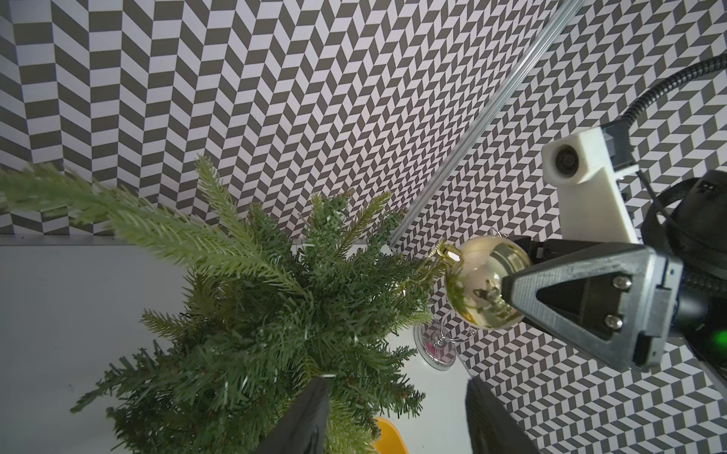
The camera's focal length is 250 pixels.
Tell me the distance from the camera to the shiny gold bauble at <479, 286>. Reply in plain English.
About 15.6 cm.

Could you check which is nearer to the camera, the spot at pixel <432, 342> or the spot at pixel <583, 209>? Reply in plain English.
The nearer one is the spot at pixel <583, 209>.

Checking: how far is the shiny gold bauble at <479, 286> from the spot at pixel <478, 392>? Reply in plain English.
Looks like 8.5 cm.

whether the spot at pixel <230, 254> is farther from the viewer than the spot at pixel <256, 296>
no

